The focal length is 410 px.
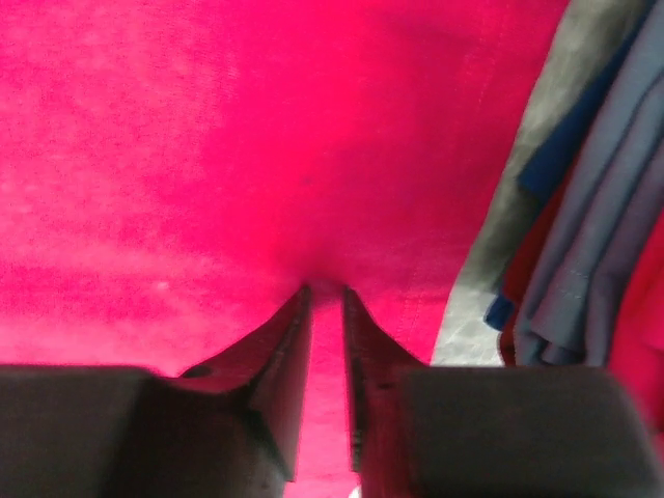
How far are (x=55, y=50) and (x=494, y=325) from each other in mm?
171

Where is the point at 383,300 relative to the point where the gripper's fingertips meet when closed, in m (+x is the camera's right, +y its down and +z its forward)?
(0.022, 0.002, 0.011)

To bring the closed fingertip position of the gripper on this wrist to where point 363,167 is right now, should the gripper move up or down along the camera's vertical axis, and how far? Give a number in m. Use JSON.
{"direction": "up", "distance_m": 0.043}

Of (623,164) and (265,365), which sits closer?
(265,365)

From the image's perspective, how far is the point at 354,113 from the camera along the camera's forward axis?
0.117 m

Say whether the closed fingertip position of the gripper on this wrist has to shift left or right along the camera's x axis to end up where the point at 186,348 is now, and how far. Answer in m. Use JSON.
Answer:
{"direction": "left", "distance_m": 0.054}

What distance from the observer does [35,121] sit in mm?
104

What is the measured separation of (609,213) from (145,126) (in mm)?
126

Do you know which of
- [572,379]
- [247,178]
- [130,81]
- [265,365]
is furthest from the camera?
[247,178]

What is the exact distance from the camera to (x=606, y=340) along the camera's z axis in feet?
0.337

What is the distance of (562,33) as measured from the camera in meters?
0.124

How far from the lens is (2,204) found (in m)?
0.113

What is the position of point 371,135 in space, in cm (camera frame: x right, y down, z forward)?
(0.9, -3.3, 12.2)

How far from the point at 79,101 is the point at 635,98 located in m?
0.146

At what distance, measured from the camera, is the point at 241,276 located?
142 mm

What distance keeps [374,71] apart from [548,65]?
0.061 m

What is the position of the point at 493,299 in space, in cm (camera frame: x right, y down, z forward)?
(7.1, 2.4, 18.8)

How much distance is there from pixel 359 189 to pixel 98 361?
0.384 ft

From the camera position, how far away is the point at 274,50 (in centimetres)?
10.4

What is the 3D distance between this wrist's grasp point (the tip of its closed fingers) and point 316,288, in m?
0.005

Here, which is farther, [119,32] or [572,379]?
[119,32]

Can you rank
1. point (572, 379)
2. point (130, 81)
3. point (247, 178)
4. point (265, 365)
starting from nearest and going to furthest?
point (572, 379) → point (265, 365) → point (130, 81) → point (247, 178)

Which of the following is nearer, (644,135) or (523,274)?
(644,135)

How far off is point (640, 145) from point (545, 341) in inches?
2.39

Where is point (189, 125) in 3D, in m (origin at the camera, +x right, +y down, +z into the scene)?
(-0.041, -0.033, 0.111)

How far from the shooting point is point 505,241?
0.168 meters

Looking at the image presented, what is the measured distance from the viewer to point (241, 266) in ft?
0.458
